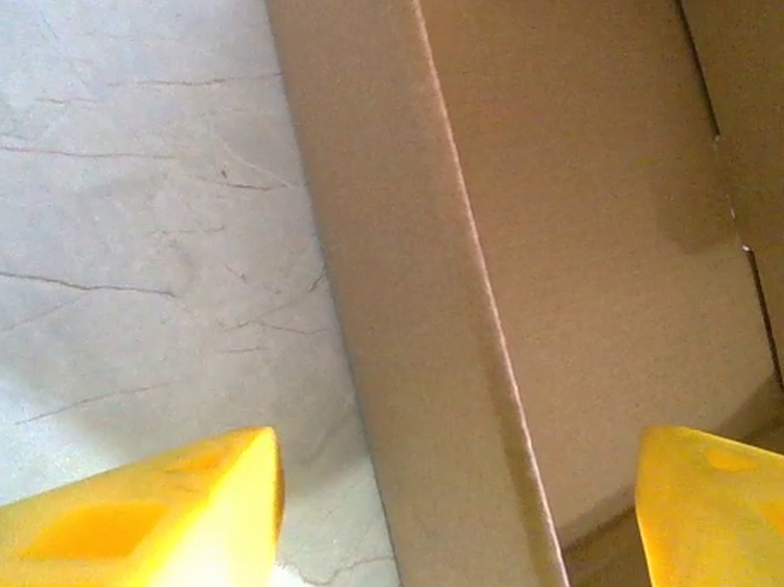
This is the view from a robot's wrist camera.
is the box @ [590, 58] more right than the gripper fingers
yep
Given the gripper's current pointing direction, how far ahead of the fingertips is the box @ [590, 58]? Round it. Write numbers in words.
thirteen centimetres
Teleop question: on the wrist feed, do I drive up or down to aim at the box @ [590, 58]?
up
